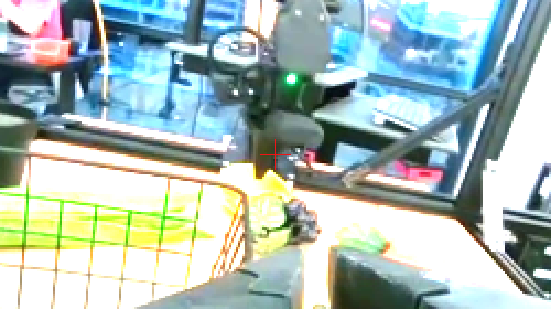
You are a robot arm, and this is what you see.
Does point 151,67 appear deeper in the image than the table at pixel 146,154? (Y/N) Y
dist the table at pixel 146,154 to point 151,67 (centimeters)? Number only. 269.9
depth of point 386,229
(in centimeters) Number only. 71.6
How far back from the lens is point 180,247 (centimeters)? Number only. 51.6
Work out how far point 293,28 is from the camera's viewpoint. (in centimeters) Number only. 50.4
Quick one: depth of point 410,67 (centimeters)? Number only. 357.7
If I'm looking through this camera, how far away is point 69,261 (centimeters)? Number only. 44.5
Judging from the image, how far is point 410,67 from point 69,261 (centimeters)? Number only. 345.6
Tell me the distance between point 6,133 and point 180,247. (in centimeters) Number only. 22.4
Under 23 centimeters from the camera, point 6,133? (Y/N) N
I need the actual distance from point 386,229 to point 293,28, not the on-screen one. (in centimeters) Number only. 36.5
